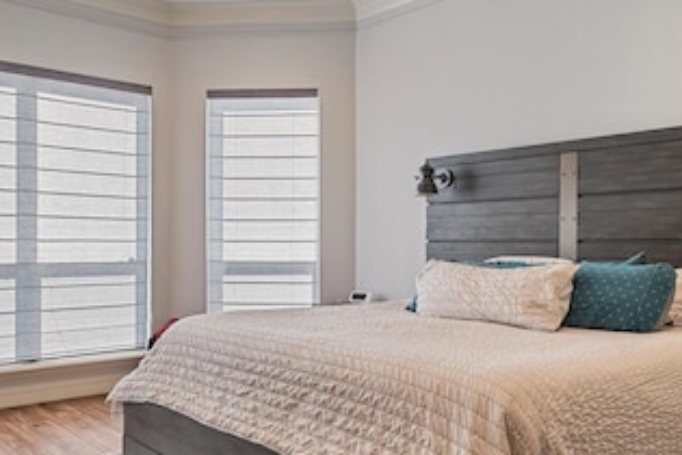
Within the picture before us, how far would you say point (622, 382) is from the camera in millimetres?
1927

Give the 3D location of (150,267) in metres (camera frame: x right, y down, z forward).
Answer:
(-1.42, 0.30, 4.82)

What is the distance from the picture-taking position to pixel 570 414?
1.71m

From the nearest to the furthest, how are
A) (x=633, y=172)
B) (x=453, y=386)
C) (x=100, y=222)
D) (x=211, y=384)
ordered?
1. (x=453, y=386)
2. (x=211, y=384)
3. (x=633, y=172)
4. (x=100, y=222)

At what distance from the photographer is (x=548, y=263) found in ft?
10.4

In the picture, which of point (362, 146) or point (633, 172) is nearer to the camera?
point (633, 172)

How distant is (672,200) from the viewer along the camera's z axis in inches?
127

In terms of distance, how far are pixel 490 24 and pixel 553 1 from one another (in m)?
0.41

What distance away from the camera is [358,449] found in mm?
1804

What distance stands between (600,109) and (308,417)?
2506mm

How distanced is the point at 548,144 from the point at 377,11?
170cm

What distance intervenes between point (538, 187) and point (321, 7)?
218 cm

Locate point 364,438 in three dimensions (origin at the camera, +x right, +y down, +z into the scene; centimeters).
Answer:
(6, 58, 181)

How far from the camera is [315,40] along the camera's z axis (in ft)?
16.3

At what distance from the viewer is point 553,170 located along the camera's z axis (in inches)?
146

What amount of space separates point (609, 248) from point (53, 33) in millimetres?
3678

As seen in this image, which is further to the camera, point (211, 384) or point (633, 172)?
point (633, 172)

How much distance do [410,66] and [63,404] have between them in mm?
3265

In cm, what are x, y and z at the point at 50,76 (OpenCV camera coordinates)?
(-195, -100, 437)

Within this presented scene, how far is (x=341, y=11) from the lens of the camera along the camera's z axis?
4.92 metres

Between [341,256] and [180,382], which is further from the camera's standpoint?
[341,256]

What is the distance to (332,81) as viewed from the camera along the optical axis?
16.2 feet

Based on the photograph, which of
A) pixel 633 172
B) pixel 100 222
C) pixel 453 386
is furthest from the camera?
pixel 100 222
